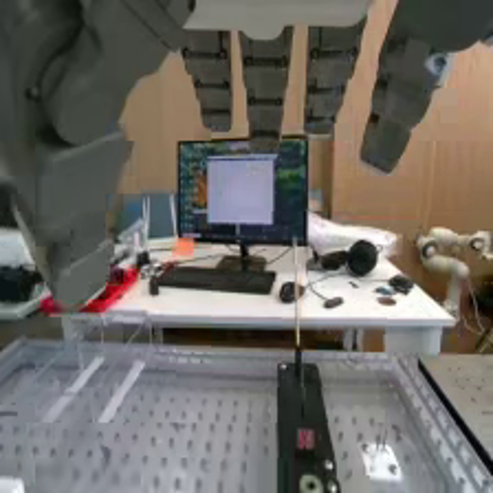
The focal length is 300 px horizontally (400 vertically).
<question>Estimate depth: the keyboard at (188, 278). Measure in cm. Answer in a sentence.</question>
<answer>The keyboard at (188, 278) has a depth from the camera of 112 centimetres.</answer>
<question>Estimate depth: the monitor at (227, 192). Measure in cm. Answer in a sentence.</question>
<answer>The monitor at (227, 192) has a depth from the camera of 125 centimetres.</answer>
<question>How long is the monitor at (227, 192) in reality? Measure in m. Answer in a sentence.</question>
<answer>The real-world length of the monitor at (227, 192) comes to approximately 0.54 metres.</answer>
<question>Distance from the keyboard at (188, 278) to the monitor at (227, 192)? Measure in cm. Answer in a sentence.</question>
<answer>The estimated distance from the keyboard at (188, 278) to the monitor at (227, 192) is 32 centimetres.</answer>
